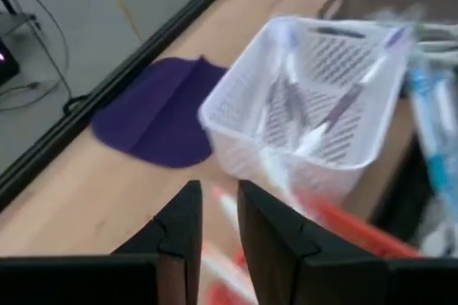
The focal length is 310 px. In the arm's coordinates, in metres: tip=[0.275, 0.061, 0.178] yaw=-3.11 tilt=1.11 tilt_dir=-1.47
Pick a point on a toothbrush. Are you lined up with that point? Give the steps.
Toothbrush: pixel (227, 271)
Spot straight below the gripper: (232, 298)
Gap right in the picture ≈ -0.002 m
Gap up in the picture ≈ 0.015 m
Picture right, in the arm's axes = (cos(yaw), sin(yaw)) = (cos(-3.11), sin(-3.11)) = (-1.000, -0.032)
Picture up, in the arm's axes = (-sin(yaw), cos(yaw)) = (0.032, -1.000)
Move = gap right * picture right + gap up * picture up = -0.002 * (-1.000, -0.032) + 0.015 * (0.032, -1.000) = (0.002, -0.015) m
New position = tip + move = (0.275, 0.061) + (0.002, -0.015) = (0.277, 0.046) m
Distance to move = sqrt(0.002^2 + (-0.015)^2) = 0.015 m
Lined up (within 0.02 m)? 0.015 < 0.02, so yes
